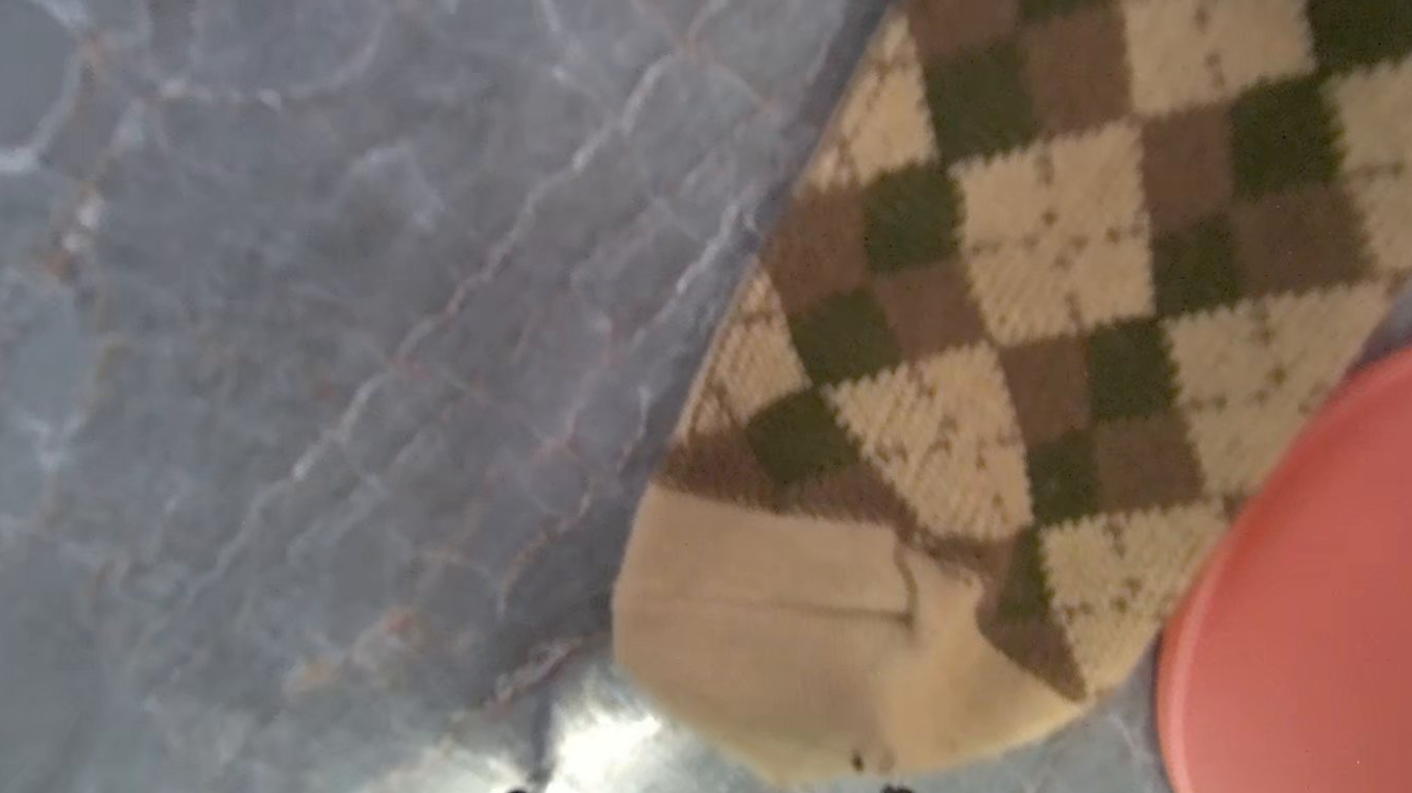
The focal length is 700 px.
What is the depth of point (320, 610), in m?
0.092
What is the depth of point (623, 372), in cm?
9.0
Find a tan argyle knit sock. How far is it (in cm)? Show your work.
Location: (1193, 101)
Edges: (810, 166), (1306, 417)
Span in the image = sqrt((1306 - 810)^2 + (417 - 166)^2) = 556 px
True span: about 7.4 cm
Distance from the camera = focal length * true span / span in the image = 700 * 7.4 / 556 = 9.3 cm
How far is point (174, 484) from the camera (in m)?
0.085
